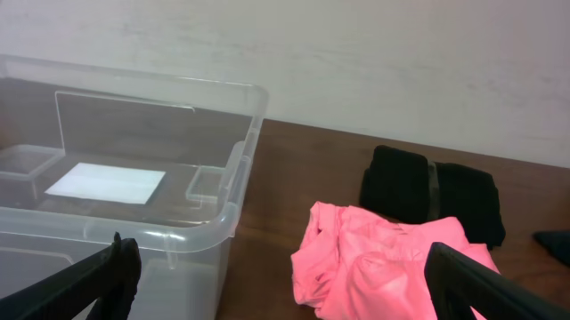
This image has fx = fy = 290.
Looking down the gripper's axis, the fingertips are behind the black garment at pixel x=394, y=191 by 0.26 metres.
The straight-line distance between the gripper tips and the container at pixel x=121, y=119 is 0.38 metres.
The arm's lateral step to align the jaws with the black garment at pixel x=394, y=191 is 0.15 metres right.
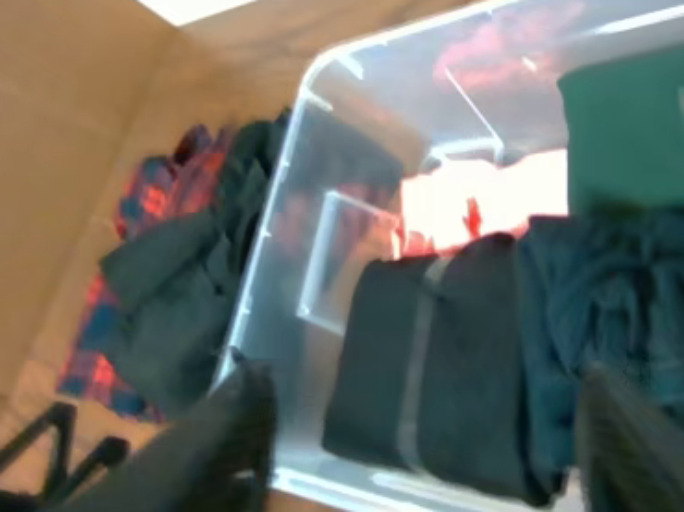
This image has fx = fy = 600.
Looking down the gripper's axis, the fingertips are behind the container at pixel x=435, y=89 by 0.34 metres.
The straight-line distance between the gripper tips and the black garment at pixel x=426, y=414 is 0.22 metres.
